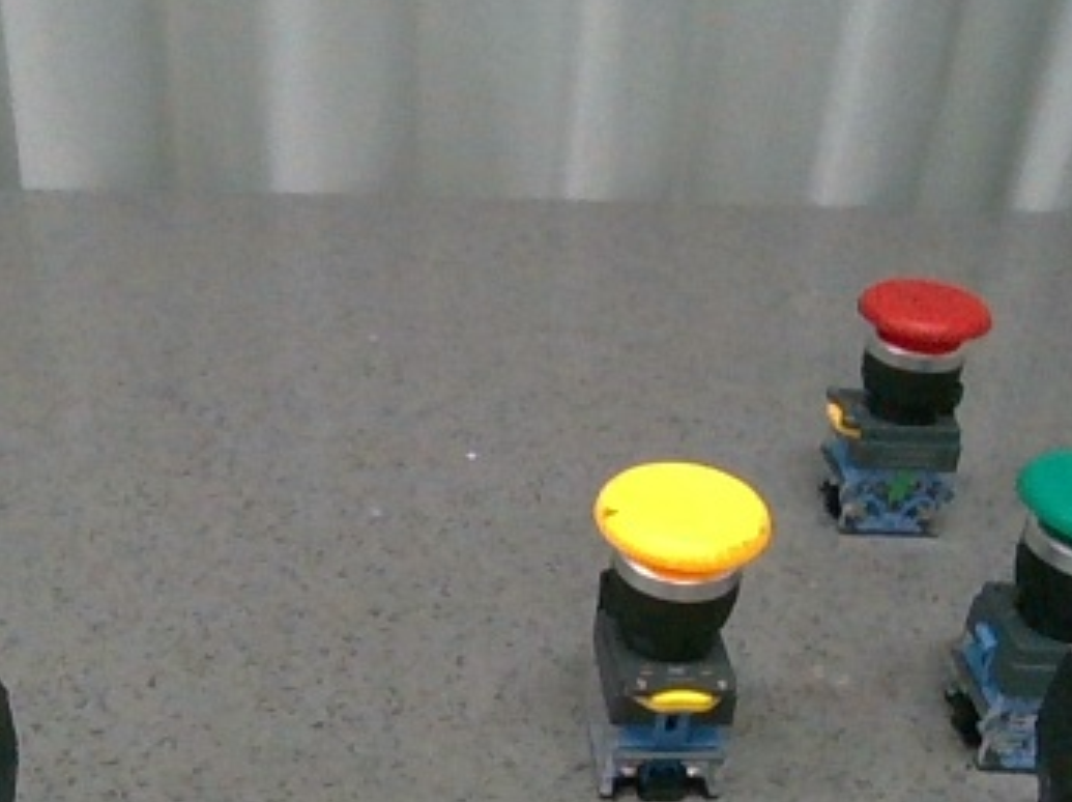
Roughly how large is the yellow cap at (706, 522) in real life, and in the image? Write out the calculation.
True size ≈ 3.7 cm
Edges: (598, 522), (769, 522)
Size in pixels = 769 - 598 = 171 px
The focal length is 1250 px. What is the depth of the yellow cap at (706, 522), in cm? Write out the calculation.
Depth = focal length * true size / size in pixels = 1250 * 3.7 / 171 = 27.0 cm
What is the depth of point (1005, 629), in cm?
29.6
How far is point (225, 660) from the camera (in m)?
0.343
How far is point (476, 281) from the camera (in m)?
0.594
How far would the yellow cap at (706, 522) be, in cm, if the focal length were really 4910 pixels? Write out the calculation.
Depth = focal length * true size / size in pixels = 4910 * 3.7 / 171 = 106.2 cm
